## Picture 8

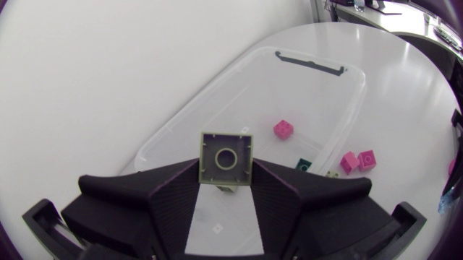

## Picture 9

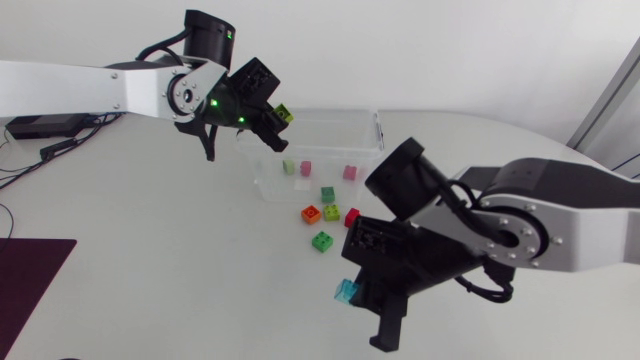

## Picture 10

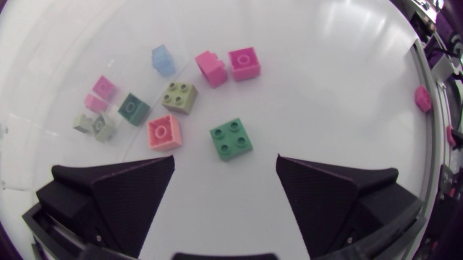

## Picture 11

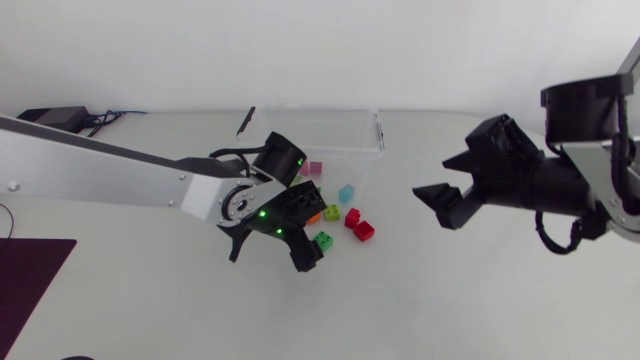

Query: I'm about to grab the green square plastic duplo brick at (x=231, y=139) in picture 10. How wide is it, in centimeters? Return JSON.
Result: {"estimate_cm": 3.0}
